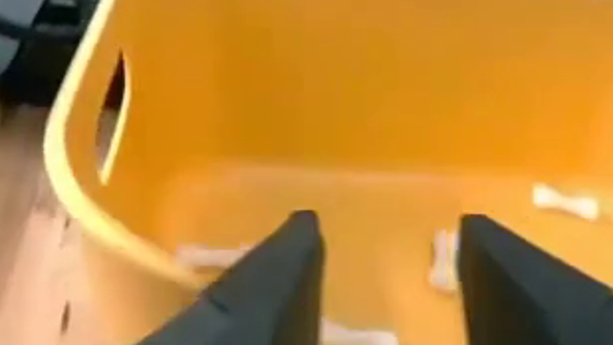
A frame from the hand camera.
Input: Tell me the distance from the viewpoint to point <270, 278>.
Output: 8.0 centimeters.
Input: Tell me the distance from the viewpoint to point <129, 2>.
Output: 16.8 centimeters.
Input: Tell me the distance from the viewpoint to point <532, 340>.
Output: 7.4 centimeters.
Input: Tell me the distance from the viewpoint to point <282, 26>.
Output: 20.3 centimeters.
